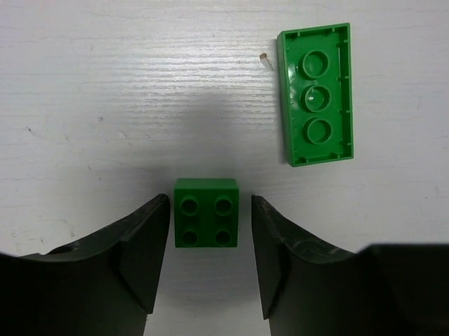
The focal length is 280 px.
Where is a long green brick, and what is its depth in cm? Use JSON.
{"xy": [315, 94], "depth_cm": 13.6}
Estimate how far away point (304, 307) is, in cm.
6.0
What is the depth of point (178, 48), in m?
0.134
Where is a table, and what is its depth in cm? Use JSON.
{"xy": [99, 105], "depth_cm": 13.9}
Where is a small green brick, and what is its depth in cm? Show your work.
Position in the image: (206, 211)
Endpoints: (206, 178), (206, 247)
Size in pixels = 247 − 178 = 69 px
Physical size ≈ 3.4 cm
Distance = focal length × physical size / size in pixels = 280 × 3.4 / 69 = 13.8 cm
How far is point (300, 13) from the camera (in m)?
0.133
